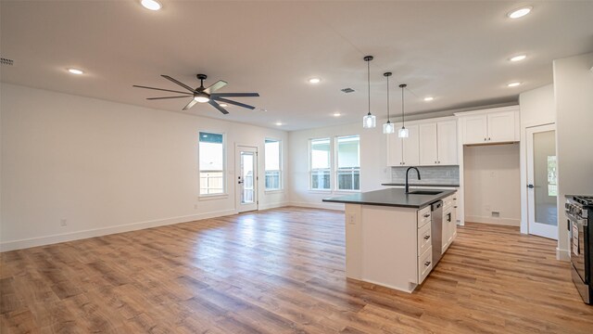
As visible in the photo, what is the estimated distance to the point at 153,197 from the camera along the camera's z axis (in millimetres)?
6148

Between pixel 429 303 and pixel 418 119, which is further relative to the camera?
pixel 418 119

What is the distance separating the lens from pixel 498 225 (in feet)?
19.2

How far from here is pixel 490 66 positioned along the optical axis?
150 inches

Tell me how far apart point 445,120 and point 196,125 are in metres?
6.09

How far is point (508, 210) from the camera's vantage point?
591cm

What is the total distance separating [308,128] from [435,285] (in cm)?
684

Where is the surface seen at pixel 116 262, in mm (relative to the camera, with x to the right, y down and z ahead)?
(-2505, 1320, 3754)

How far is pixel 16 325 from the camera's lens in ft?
7.36

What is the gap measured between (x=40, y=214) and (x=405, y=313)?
5.90 m

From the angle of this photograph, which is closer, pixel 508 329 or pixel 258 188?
pixel 508 329

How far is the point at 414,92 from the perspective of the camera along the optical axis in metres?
5.02

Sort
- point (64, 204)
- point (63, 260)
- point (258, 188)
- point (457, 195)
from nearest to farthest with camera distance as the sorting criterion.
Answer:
point (63, 260) → point (64, 204) → point (457, 195) → point (258, 188)

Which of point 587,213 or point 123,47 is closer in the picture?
point 587,213

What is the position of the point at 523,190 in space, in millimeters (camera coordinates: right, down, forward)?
(4304, 447, 5109)

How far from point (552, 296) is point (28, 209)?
7.31 meters

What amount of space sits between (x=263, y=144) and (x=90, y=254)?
560 centimetres

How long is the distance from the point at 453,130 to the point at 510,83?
1.71 meters

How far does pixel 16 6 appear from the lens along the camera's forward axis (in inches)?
93.0

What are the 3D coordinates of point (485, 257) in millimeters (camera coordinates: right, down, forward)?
(2655, 1266, 3783)

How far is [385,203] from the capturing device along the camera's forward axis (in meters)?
2.87

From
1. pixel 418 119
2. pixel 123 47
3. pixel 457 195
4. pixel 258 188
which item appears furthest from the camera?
pixel 258 188

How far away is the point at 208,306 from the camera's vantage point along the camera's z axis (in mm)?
2516
